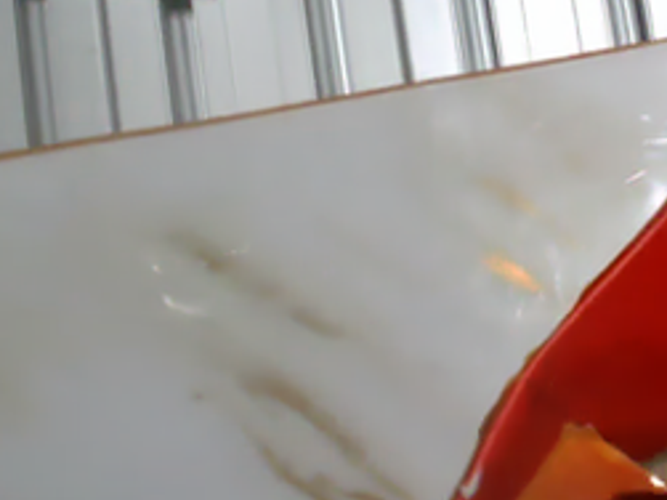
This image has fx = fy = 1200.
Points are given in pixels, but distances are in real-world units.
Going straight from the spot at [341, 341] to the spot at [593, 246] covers 77mm.
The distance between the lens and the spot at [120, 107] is 372mm.
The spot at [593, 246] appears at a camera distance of 335mm.
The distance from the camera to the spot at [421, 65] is 355mm.
